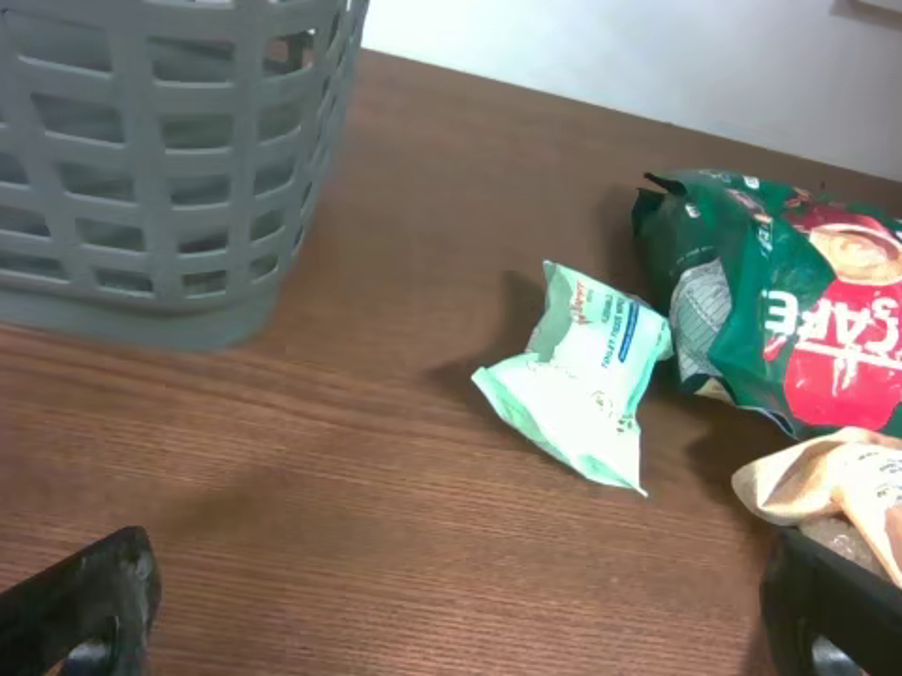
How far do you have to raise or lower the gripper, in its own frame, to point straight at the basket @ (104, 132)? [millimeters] Move the gripper 50 mm up.
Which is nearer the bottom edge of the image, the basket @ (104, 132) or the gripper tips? The gripper tips are nearer the bottom of the image than the basket @ (104, 132).
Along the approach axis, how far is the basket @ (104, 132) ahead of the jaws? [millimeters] The basket @ (104, 132): 127 mm.
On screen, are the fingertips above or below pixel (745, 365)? In the 2D image, the fingertips are below pixel (745, 365).
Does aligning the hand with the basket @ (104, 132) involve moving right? No
